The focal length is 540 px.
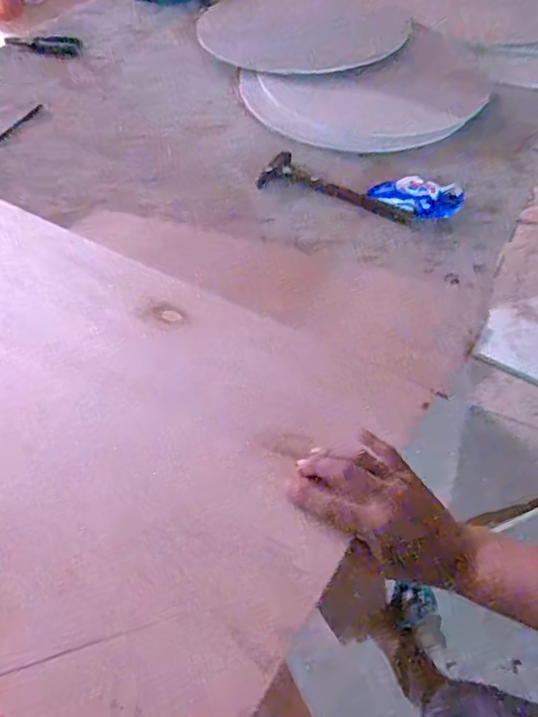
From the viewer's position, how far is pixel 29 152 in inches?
36.62

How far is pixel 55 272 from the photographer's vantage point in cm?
70.6

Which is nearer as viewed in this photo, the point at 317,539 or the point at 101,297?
the point at 317,539

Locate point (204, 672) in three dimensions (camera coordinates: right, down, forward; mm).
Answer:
(-47, 226, 385)

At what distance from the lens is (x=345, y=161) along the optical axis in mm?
908

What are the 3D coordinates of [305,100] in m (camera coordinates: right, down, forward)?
(0.066, -0.459, 0.952)

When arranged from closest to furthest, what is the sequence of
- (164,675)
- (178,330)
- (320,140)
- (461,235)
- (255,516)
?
(164,675), (255,516), (178,330), (461,235), (320,140)

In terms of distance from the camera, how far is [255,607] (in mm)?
420

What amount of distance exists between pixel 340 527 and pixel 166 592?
0.501 ft

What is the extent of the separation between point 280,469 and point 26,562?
0.224m

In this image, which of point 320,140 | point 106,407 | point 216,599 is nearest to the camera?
point 216,599

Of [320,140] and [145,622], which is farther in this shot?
[320,140]

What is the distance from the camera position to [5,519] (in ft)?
1.427

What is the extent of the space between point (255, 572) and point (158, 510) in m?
0.105

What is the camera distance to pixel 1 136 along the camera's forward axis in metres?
0.940

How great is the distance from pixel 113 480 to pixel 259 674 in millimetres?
216

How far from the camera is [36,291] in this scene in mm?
668

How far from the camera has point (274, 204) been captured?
87.2 centimetres

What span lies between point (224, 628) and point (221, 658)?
2.2cm

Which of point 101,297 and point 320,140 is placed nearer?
point 101,297

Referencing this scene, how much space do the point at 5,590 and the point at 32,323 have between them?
1.050 ft

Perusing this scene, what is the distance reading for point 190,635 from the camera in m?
0.405

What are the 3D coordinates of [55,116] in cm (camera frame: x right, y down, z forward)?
(-38.6, -43.8, 97.1)
